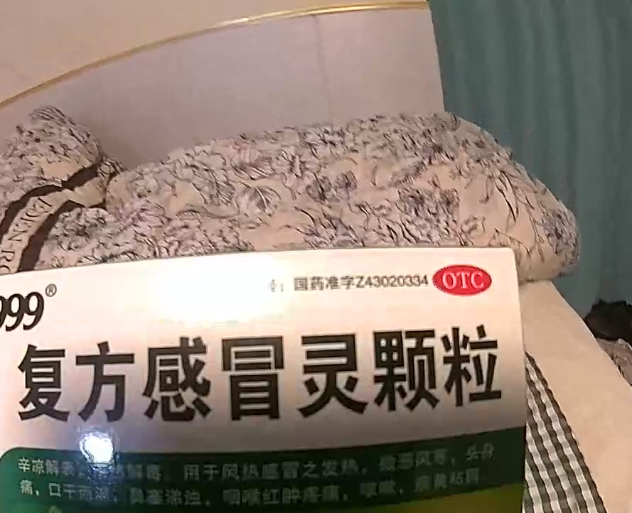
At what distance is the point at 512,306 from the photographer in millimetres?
74

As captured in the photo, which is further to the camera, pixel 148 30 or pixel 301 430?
pixel 148 30

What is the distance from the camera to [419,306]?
0.237ft

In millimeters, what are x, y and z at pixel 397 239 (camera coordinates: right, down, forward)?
(126, -28, 671)

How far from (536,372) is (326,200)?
0.475 m

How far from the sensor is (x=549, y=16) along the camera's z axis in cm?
109.6

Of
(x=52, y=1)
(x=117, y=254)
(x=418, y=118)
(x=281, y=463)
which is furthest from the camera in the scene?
(x=52, y=1)

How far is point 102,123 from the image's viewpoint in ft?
4.142

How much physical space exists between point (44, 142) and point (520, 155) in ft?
4.532

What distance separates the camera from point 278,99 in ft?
4.036

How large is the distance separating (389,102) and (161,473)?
128.5cm

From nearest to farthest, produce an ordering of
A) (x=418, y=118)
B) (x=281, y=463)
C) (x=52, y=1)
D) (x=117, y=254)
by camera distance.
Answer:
(x=281, y=463)
(x=117, y=254)
(x=418, y=118)
(x=52, y=1)

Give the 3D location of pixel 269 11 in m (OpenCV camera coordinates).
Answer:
(-0.103, -0.715, 1.127)

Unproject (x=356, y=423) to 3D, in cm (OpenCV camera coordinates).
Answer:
(0.7, 2.6, 6.5)

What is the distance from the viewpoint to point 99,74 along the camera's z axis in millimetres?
1198

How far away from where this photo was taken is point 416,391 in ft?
0.223

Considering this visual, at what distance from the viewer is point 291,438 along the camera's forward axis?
0.064m

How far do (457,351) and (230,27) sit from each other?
51.35 inches

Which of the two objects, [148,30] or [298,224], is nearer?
[298,224]

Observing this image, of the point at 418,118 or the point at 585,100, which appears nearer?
the point at 418,118

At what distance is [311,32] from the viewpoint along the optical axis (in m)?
1.149

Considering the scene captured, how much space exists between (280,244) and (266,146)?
0.277m

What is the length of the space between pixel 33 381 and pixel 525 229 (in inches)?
29.74
